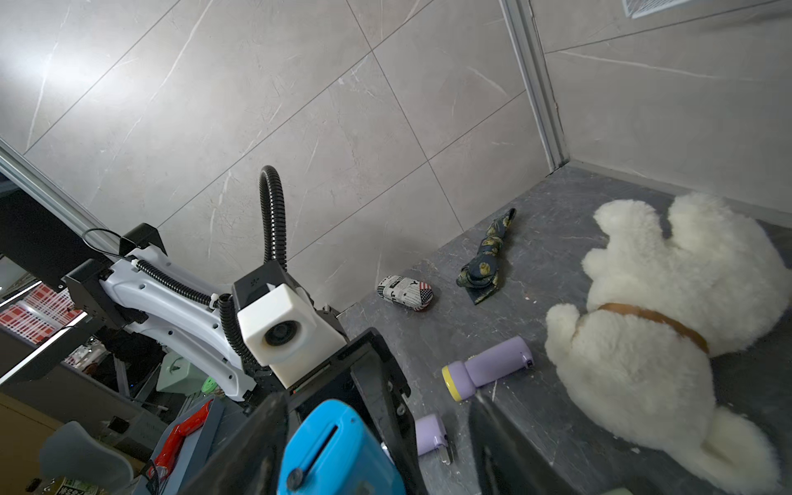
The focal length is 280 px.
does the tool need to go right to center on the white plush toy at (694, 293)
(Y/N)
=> Y.
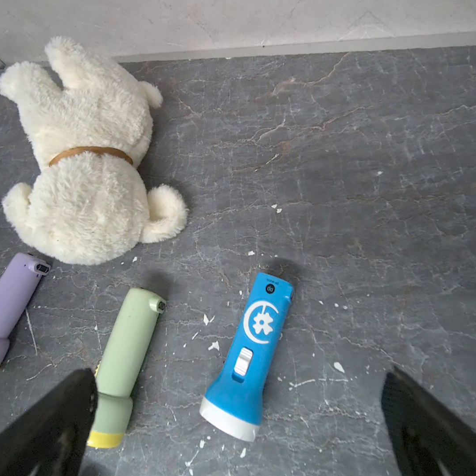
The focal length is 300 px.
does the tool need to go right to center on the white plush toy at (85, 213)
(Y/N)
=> N.
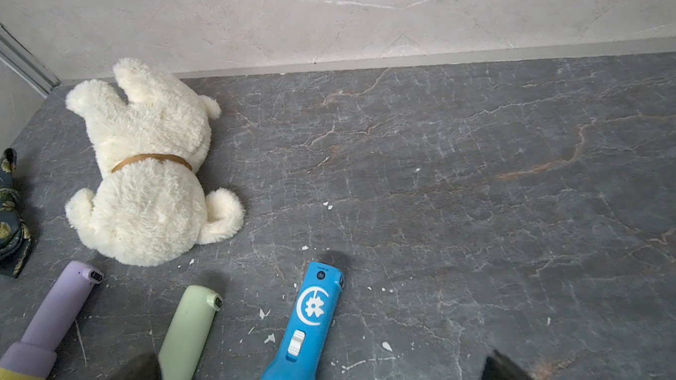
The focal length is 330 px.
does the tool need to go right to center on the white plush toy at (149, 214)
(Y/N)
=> N.
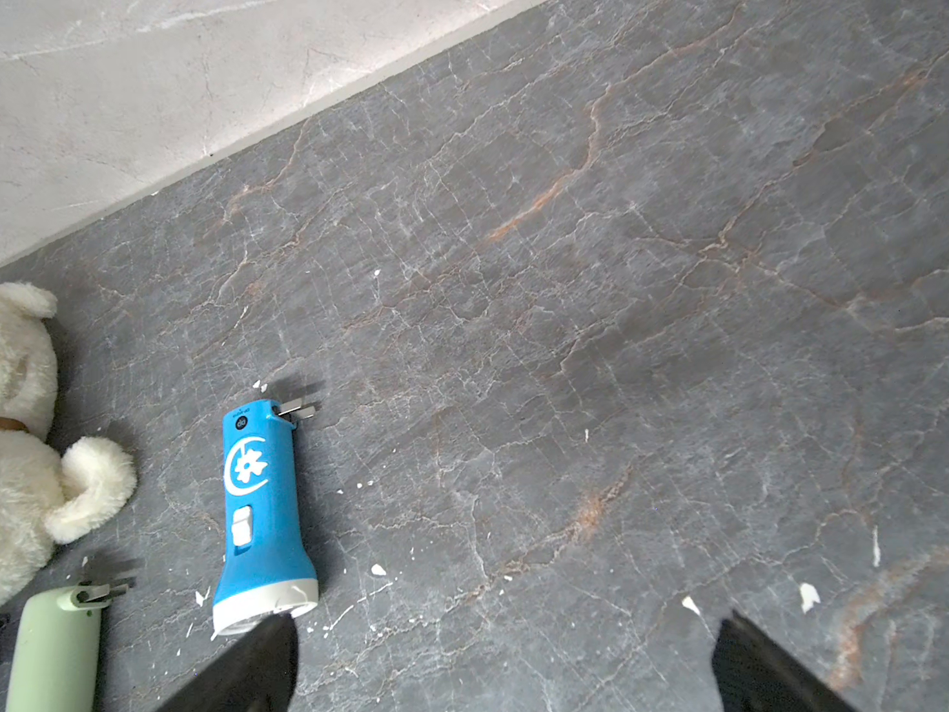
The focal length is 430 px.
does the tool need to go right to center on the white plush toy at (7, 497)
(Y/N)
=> N.
